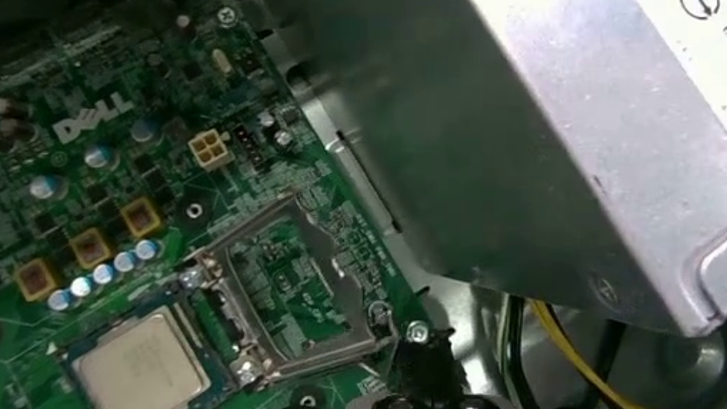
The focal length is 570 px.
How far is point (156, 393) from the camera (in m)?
0.177
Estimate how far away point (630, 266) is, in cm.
6.8
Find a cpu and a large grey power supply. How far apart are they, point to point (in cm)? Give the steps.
Cpu: pixel (140, 366), depth ≈ 17.8 cm
Large grey power supply: pixel (577, 5), depth ≈ 7.0 cm
Offset in the image plane ≈ 13.6 cm
Depth offset = 17.8 - 7.0 = 10.8 cm
Total distance = √(offset in the image plane² + depth offset²) = √(13.6² + 10.8²) = 17.4 cm
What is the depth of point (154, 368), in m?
0.178
